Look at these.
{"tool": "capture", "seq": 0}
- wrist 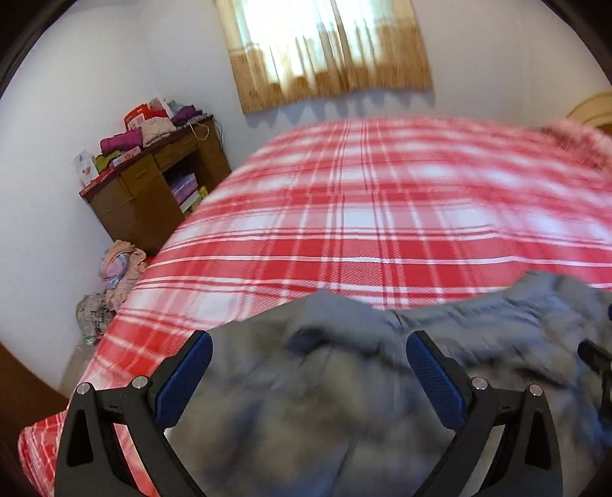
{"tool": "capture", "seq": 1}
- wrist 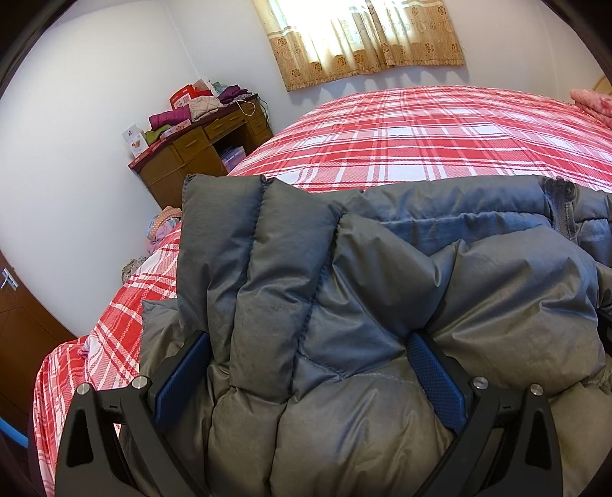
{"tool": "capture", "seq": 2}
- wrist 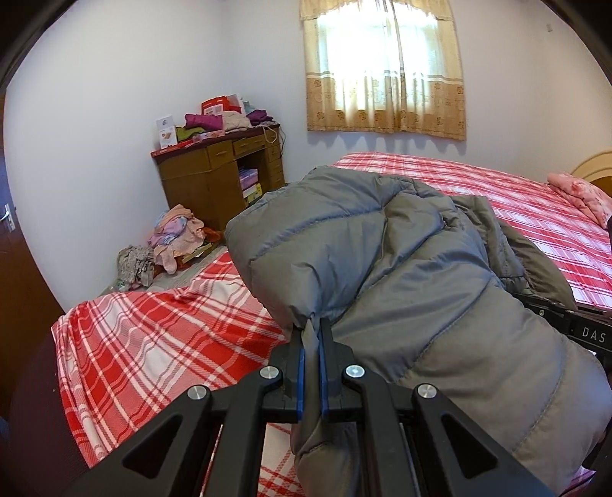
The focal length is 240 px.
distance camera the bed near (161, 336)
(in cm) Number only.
25.4
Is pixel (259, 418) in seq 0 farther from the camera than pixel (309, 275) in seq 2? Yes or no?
Yes.
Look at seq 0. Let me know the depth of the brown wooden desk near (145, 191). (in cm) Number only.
111.9
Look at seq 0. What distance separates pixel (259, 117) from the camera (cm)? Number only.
164.5
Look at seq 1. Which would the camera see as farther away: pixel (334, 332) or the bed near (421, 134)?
bed near (421, 134)
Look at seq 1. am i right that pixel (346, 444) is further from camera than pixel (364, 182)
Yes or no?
No.
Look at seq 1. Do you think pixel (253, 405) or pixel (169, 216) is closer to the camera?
pixel (253, 405)
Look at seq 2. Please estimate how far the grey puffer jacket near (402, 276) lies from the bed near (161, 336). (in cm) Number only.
28.7
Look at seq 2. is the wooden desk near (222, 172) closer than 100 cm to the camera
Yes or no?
No.
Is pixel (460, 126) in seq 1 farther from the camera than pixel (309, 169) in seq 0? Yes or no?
No.
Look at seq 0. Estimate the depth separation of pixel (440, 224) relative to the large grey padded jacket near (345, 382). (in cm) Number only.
11.6
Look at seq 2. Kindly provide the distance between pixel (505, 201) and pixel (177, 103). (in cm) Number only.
231.3
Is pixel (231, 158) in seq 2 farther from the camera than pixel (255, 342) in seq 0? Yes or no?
Yes.
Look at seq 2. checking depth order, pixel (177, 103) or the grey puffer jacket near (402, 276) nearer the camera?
grey puffer jacket near (402, 276)
